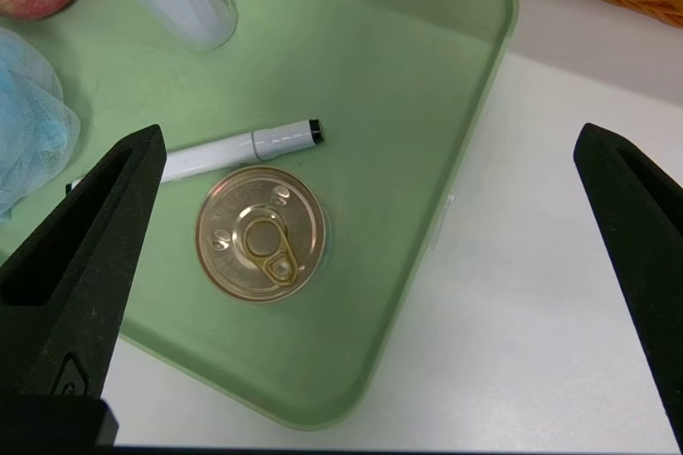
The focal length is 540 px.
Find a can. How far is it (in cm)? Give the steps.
Position in the image: (260, 220)
Endpoints: (261, 166), (261, 302)
Size in the image = 302 − 166 = 136 px
Actual size ≈ 6.5 cm
Depth = focal length × actual size ÷ size in the image = 540 × 6.5 ÷ 136 = 25.8 cm
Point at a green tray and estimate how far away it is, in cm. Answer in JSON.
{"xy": [378, 9], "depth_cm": 30.9}
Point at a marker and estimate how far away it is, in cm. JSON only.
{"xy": [256, 146], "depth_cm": 29.1}
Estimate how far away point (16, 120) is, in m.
0.28
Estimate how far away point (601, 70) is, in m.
0.28
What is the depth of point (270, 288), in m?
0.26
